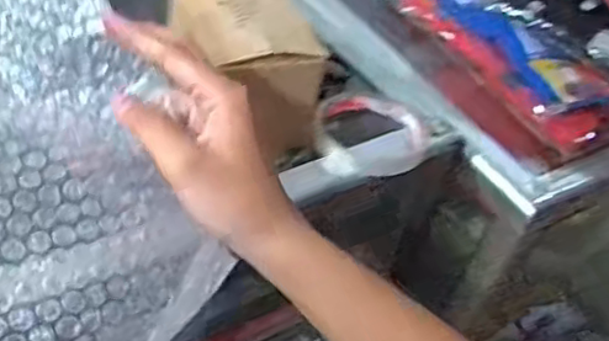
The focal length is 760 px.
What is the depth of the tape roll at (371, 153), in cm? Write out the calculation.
Endpoints: (315, 136), (430, 137)
True size ≈ 9.0 cm
Size in pixels = √((430 - 315)² + (137 - 136)²) = 115 px
Distance = focal length × true size / size in pixels = 760 × 9.0 / 115 = 59.5 cm
